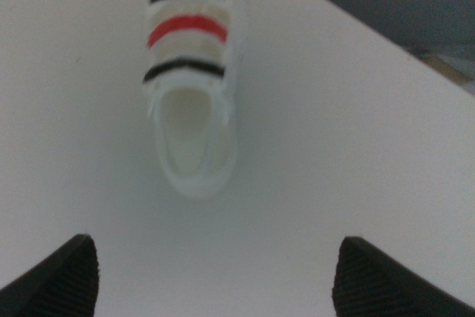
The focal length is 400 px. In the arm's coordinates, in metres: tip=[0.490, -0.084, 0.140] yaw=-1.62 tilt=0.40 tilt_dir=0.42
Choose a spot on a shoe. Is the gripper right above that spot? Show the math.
Shoe: pixel (192, 105)
Spot straight below the gripper: (241, 214)
Gap right in the picture ~ -0.028 m
Gap up in the picture ~ 0.066 m
Picture right, in the arm's axes = (cos(yaw), sin(yaw)) = (cos(-1.62), sin(-1.62)) = (-0.049, -0.999)
Picture up, in the arm's axes = (-sin(yaw), cos(yaw)) = (0.999, -0.049)
Move = gap right * picture right + gap up * picture up = -0.028 * (-0.049, -0.999) + 0.066 * (0.999, -0.049) = (0.067, 0.025) m
Target = tip + move = (0.490, -0.084) + (0.067, 0.025) = (0.557, -0.059) m
Length of the move = sqrt(0.067**2 + 0.025**2) = 0.072 m
Lined up (within 0.02 m)? 0.072 >= 0.02, so no
